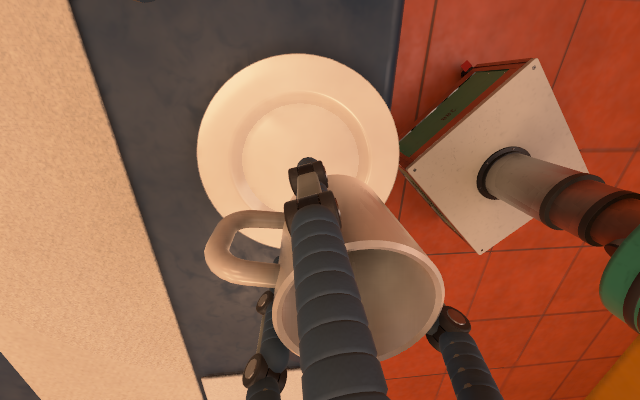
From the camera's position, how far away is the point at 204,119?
0.282 metres

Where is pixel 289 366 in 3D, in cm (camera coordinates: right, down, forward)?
(-6.5, 35.7, 52.2)

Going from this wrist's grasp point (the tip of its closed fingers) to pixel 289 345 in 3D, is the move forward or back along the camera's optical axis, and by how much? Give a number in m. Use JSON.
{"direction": "back", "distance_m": 0.064}

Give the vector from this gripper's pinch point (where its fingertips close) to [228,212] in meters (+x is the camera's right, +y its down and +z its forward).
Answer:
(-0.131, -0.007, 0.161)

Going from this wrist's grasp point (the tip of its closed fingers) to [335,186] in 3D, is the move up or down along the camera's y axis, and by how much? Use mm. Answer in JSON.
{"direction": "up", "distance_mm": 32}

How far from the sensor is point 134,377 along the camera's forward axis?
481mm

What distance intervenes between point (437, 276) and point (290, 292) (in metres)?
0.074

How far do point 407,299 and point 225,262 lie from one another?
3.73 inches

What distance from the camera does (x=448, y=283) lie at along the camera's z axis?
1525 mm

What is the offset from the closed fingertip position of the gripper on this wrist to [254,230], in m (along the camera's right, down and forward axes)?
(-0.099, 0.020, 0.178)

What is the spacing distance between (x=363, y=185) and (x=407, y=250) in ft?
0.226

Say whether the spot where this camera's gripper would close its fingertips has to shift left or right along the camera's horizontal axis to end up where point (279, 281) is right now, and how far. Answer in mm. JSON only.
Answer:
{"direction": "left", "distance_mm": 22}

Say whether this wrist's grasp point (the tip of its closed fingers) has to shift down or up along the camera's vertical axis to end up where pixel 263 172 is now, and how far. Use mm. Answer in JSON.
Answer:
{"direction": "up", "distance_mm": 61}

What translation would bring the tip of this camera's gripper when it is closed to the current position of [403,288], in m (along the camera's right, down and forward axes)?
(0.042, 0.025, -0.039)

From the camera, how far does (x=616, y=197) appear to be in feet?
1.754

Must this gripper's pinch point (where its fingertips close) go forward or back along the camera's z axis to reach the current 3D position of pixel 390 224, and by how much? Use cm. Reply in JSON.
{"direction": "back", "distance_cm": 6.6}

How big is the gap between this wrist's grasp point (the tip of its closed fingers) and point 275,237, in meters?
0.202

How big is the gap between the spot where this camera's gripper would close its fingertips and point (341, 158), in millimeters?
180

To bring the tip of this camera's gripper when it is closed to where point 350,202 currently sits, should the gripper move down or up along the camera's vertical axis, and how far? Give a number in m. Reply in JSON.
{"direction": "up", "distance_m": 0.023}

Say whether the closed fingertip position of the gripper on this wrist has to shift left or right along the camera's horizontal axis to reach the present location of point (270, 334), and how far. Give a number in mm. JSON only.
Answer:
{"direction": "left", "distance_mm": 31}
